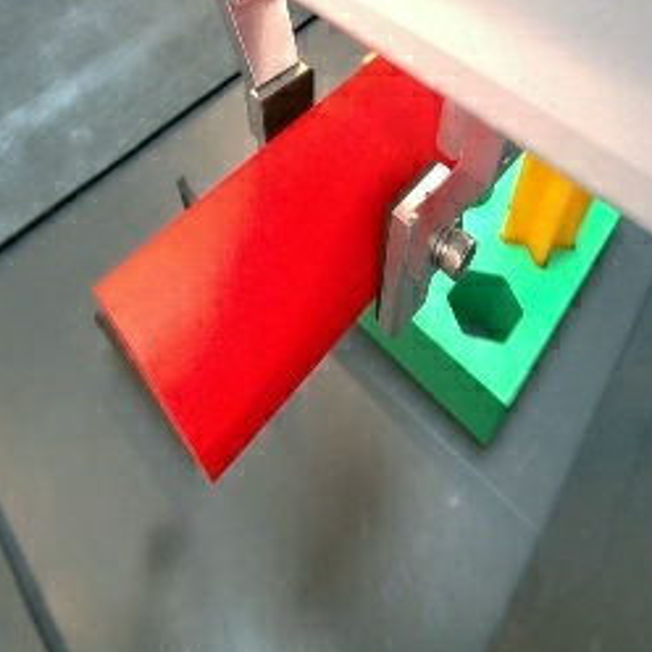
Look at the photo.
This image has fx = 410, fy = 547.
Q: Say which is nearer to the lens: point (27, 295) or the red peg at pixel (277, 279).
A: red peg at pixel (277, 279)
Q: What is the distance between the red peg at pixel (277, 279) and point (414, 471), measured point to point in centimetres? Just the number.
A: 21.7
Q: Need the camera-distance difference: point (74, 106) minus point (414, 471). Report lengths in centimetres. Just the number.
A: 15.0
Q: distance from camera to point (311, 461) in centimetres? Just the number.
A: 30.3
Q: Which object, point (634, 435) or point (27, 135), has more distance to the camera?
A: point (27, 135)
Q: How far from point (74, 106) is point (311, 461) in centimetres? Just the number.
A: 39.6
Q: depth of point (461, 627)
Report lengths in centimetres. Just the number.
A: 25.0
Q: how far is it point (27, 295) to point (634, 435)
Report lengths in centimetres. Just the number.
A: 51.1
